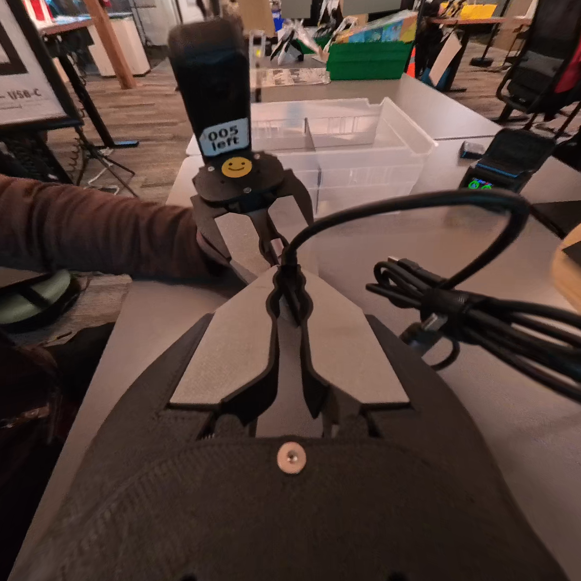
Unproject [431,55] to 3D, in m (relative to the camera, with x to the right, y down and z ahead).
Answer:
(1.894, -3.148, 3.270)

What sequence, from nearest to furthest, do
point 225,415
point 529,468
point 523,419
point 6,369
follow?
point 225,415, point 529,468, point 523,419, point 6,369

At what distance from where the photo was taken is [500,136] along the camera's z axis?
0.37 m

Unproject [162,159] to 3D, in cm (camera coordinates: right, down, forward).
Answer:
(-120.4, -123.9, 229.6)

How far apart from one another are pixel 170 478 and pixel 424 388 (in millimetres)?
65

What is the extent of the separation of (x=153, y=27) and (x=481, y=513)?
7443 millimetres

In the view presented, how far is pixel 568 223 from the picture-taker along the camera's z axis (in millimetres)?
360

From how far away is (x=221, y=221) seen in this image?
183 millimetres

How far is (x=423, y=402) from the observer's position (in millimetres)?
64

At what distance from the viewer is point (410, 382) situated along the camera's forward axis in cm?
7.0

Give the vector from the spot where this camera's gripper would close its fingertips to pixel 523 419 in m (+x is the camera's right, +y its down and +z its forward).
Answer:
(0.193, 0.121, 0.049)

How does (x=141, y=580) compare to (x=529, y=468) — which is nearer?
(x=141, y=580)

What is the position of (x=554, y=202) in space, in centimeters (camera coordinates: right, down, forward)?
(42.7, -14.2, 39.4)

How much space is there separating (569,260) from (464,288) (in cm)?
10.6

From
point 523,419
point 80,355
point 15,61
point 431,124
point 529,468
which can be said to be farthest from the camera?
point 431,124

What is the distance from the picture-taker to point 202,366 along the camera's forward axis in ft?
0.24

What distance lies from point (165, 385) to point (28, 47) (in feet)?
2.54

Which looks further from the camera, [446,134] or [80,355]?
[446,134]

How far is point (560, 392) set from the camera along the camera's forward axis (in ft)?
0.29

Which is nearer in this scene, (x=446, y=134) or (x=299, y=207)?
(x=299, y=207)

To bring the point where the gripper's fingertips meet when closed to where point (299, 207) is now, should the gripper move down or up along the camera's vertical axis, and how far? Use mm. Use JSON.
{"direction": "up", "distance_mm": 50}

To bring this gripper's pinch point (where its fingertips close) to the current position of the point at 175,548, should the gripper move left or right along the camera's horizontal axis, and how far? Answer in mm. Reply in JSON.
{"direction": "left", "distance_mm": 18}

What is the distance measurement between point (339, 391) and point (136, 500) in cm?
4.8

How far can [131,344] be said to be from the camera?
0.832 feet

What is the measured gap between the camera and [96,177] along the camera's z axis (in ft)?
6.83

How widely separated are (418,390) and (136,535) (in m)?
0.07

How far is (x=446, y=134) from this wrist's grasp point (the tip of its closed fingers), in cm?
67.0
